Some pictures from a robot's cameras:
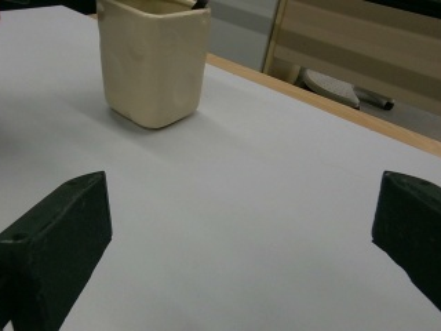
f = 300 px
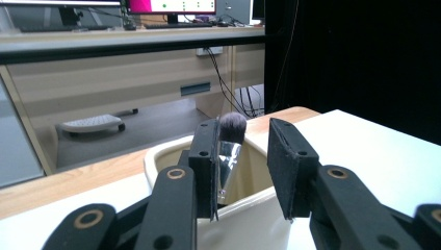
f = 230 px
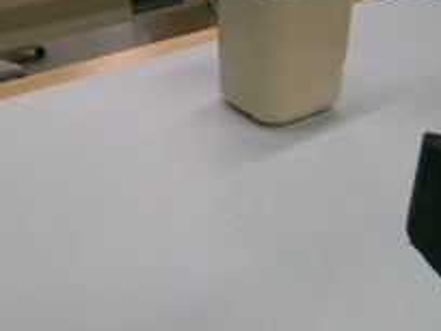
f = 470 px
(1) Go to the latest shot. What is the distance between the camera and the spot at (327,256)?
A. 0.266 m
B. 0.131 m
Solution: A
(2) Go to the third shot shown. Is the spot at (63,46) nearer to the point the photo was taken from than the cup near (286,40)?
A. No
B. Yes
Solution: A
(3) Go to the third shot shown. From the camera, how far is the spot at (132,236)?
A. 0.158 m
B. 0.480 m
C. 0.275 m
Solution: C
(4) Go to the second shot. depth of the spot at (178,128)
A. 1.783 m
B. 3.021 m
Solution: A
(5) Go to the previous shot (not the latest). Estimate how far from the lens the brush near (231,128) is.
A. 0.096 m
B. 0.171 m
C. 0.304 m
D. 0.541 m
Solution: B
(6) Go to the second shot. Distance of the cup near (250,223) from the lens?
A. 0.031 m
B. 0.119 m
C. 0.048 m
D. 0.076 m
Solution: B
